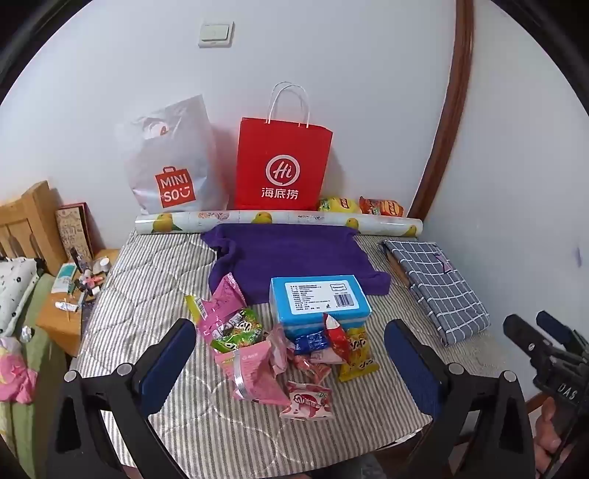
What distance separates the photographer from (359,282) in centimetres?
44.0

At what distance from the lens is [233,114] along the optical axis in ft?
1.69

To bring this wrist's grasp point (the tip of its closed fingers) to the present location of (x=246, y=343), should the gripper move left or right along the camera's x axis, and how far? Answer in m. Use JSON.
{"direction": "left", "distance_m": 0.057}

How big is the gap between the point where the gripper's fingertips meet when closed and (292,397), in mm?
193

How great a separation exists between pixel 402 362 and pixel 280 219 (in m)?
0.50

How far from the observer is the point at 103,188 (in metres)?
0.54

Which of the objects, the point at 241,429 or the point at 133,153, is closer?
the point at 241,429

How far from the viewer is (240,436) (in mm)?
217

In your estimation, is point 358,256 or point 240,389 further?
point 358,256

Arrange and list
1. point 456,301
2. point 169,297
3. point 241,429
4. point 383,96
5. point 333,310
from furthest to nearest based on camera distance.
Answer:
point 383,96
point 456,301
point 169,297
point 333,310
point 241,429

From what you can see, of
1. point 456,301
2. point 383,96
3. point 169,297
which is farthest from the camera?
point 383,96

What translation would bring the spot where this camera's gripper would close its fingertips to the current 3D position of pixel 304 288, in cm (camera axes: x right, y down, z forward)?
(2.3, 1.8, 23.8)

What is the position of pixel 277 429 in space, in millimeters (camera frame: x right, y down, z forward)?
(-17, 228, 234)

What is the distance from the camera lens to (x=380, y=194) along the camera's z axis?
0.78m

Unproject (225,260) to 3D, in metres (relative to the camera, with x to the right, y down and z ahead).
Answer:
(-0.128, 0.009, 0.429)

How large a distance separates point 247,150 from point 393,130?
19.39 inches

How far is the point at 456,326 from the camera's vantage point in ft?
1.25

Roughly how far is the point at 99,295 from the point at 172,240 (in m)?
0.23

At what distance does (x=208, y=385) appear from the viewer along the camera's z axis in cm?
26.6

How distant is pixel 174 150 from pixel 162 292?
0.30m

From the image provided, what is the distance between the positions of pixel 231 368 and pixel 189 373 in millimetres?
83

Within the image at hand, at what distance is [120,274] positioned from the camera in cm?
38.8

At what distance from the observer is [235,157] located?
59.6 cm

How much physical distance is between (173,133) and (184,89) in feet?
0.66

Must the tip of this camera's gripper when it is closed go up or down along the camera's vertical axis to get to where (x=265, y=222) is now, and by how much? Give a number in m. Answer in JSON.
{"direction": "up", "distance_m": 0.116}

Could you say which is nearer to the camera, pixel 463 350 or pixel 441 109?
pixel 463 350

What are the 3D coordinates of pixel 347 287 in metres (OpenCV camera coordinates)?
(0.098, 0.056, 0.382)
